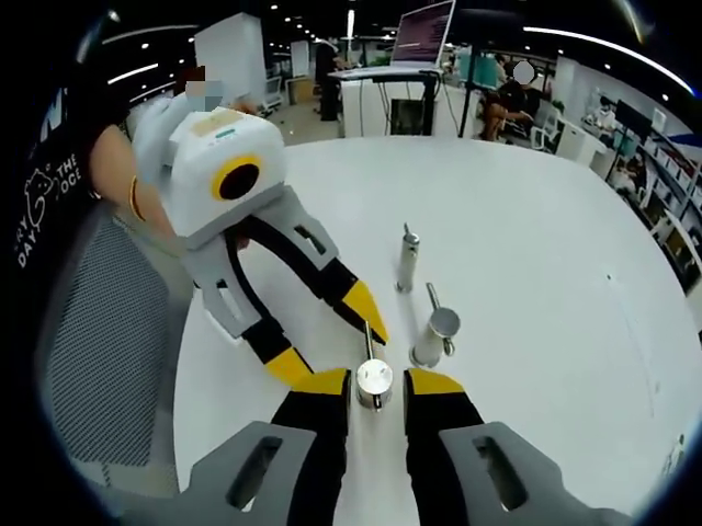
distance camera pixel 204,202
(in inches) 3.3 inches
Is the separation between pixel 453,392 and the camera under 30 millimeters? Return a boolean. false
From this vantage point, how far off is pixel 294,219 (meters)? 0.146 meters
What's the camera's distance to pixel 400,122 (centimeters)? 193.3 centimeters
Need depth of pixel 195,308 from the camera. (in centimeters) 20.5 centimeters
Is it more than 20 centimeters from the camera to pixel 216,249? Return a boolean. false
